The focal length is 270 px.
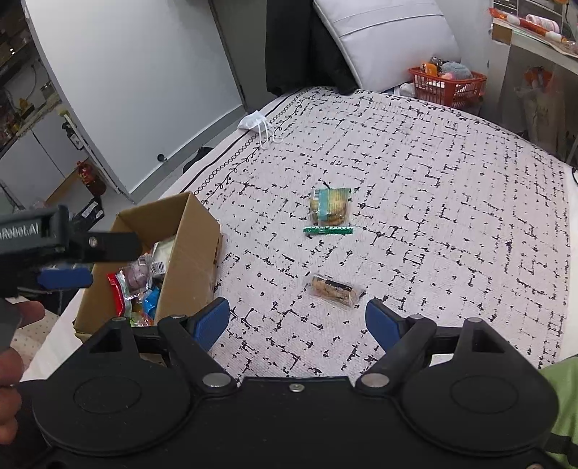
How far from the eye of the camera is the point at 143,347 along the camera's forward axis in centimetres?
8.0

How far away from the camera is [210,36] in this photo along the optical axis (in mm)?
1175

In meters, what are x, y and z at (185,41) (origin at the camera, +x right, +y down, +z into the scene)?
(-0.602, -1.062, 1.079)

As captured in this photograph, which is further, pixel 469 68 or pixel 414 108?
pixel 469 68

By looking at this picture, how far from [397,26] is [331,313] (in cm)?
66.1

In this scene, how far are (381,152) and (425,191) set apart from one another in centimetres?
11.0

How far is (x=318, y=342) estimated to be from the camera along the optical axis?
267mm

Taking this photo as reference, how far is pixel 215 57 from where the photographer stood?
127.4 centimetres

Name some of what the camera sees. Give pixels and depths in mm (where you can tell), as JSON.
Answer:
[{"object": "brown cardboard box", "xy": [188, 253], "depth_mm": 292}, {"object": "orange basket", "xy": [446, 85], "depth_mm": 440}, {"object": "clear cookie pack", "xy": [330, 206]}, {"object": "small clear nut bar", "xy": [336, 290]}, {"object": "thin green stick", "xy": [328, 230], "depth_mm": 353}]

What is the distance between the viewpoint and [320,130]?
49.4 cm

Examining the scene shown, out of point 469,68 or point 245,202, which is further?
point 469,68

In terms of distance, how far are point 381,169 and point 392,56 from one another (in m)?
0.35

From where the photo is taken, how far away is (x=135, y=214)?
35.4 cm

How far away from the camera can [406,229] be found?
0.33 m

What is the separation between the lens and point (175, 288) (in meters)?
0.26

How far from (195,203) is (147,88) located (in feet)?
3.99

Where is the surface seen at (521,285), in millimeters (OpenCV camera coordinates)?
(272, 58, 238)

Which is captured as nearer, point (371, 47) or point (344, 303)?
point (344, 303)
